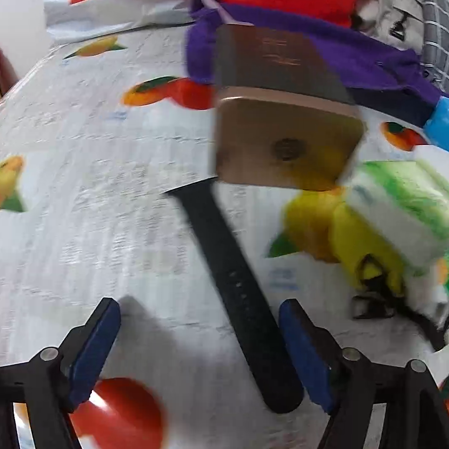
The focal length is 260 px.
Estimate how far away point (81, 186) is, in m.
0.15
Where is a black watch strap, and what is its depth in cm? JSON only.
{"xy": [232, 288], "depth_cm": 12.4}
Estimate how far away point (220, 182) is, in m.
0.15
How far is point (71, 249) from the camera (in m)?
0.13
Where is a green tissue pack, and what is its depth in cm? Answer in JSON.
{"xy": [407, 204], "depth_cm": 7.9}
